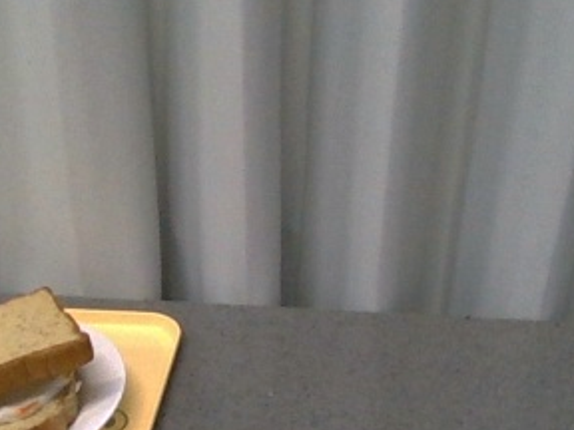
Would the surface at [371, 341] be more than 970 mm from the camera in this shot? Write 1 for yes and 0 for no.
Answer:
0
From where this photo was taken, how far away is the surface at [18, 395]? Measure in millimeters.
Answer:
about 485 mm
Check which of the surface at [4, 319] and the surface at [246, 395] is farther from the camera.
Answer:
the surface at [246, 395]
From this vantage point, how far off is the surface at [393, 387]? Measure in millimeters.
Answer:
about 606 mm
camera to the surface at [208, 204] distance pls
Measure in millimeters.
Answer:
about 699 mm
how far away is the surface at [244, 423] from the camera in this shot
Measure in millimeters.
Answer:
about 560 mm
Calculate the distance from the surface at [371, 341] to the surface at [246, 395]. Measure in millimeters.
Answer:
about 132 mm
